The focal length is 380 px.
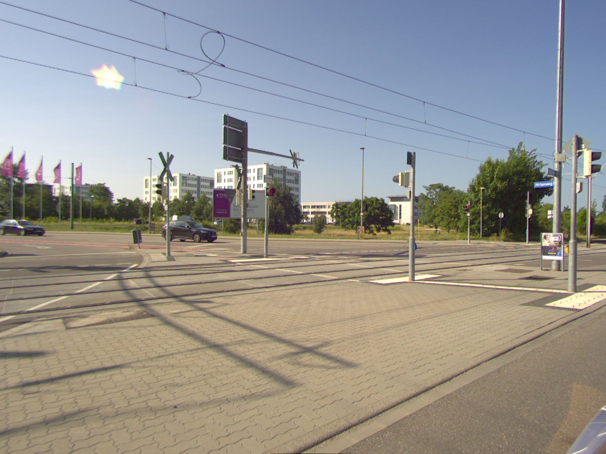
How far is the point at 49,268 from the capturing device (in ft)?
40.1

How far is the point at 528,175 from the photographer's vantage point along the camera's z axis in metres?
41.3

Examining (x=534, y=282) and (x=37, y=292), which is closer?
(x=37, y=292)

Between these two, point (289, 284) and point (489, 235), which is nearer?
point (289, 284)

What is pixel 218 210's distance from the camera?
173 feet

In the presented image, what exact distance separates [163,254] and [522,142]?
41.8m

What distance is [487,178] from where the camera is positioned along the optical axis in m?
40.8

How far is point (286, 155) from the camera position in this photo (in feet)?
77.5

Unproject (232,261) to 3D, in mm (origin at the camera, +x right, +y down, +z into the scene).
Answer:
(-2752, 1332, 14875)

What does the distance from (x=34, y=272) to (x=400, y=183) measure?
11.1 meters

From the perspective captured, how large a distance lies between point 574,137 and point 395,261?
842cm

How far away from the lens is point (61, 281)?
971 cm

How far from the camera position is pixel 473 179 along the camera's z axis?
46.0 metres

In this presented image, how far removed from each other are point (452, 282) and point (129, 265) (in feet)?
34.9

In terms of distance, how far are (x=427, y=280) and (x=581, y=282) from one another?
3789mm

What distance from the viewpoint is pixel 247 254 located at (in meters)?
17.7

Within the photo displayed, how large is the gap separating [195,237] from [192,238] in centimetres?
31

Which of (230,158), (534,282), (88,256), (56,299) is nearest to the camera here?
(56,299)

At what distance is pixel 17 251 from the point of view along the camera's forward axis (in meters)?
19.6

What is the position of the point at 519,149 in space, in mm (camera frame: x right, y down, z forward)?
(24442, -8389, 41712)

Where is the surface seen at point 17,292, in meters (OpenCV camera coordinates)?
(-6.25, 1.37, 8.40)

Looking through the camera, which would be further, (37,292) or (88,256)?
(88,256)

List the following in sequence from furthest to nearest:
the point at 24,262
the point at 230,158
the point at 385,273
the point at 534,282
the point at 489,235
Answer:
the point at 489,235
the point at 230,158
the point at 24,262
the point at 385,273
the point at 534,282
